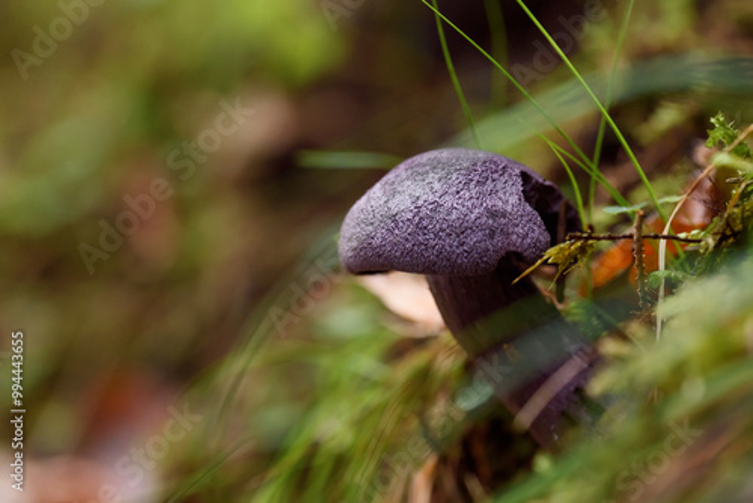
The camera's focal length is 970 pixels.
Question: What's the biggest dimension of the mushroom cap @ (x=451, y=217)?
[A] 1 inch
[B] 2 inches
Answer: [B]

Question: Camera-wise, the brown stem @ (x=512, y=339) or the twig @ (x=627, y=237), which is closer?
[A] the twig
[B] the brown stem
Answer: [A]

